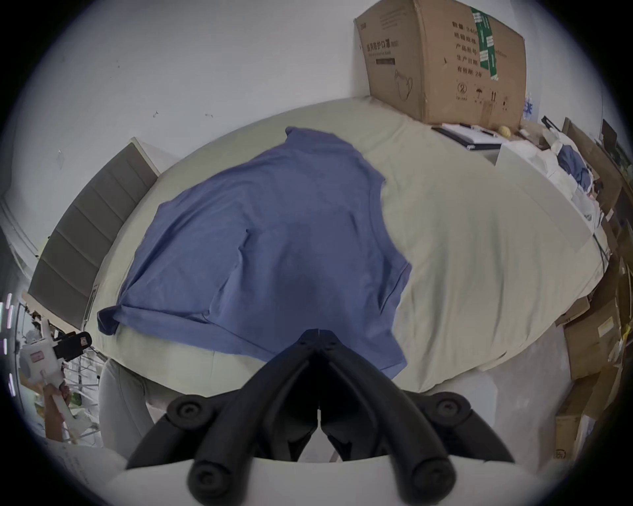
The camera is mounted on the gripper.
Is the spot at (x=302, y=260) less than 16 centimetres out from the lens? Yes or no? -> No
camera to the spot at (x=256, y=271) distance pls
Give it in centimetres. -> 24.4 centimetres
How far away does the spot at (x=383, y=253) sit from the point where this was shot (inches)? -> 8.6 inches
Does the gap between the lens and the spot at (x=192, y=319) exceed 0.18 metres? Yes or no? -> Yes
